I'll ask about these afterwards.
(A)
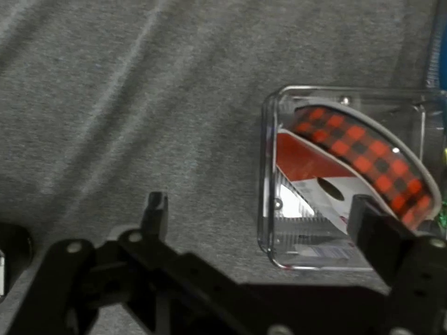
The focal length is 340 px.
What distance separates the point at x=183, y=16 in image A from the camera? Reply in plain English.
The estimated depth of the point at x=183, y=16 in image A from the camera is 27.6 centimeters.
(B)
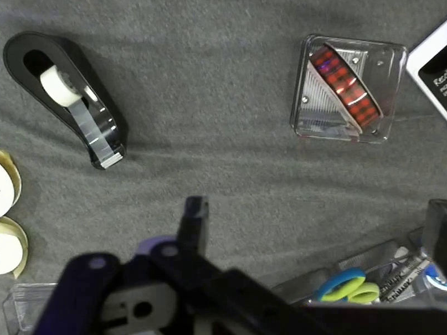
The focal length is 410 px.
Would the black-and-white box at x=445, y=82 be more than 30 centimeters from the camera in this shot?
yes
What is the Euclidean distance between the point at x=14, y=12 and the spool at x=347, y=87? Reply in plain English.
Going straight from the point at x=14, y=12 to the spool at x=347, y=87 covers 37.1 centimeters.
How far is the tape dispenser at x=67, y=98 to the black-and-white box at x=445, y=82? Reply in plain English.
The tape dispenser at x=67, y=98 and the black-and-white box at x=445, y=82 are 44.3 centimeters apart.
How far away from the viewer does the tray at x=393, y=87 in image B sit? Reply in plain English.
The range from the camera to the tray at x=393, y=87 in image B is 41.5 centimeters.
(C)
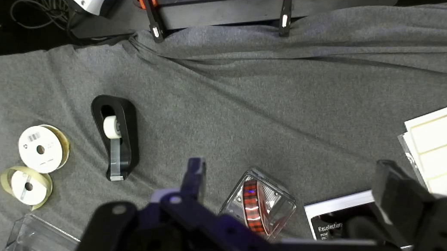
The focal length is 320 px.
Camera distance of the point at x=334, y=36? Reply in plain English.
Looking through the camera, the point at x=334, y=36 is about 54.8 centimeters away.
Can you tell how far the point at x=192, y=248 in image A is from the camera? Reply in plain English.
From where the picture was taken, the point at x=192, y=248 in image A is about 28.7 centimeters away.
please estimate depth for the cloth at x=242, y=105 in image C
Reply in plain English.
Looking through the camera, the cloth at x=242, y=105 in image C is about 60.3 centimeters away.
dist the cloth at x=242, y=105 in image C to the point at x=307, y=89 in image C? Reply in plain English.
The direct distance between the cloth at x=242, y=105 in image C and the point at x=307, y=89 in image C works out to 12.2 centimeters.
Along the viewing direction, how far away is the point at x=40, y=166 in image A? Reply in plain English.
Judging by eye, the point at x=40, y=166 in image A is 26.9 centimeters from the camera.
